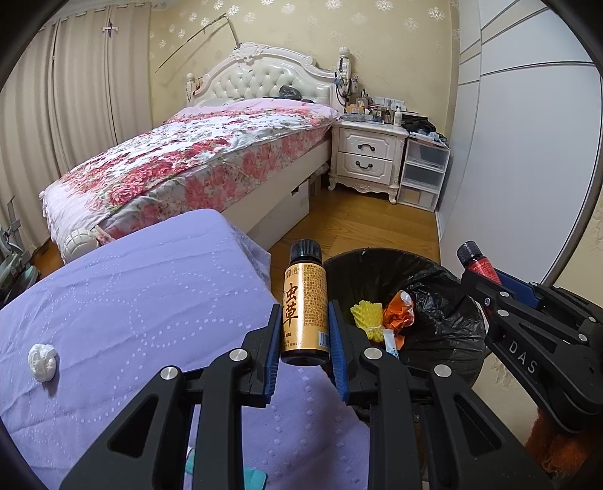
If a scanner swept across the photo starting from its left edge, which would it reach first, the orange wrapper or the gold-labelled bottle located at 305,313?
the gold-labelled bottle
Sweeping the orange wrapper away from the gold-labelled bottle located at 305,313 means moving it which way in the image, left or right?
right
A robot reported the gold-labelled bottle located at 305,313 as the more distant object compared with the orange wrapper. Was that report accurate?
no
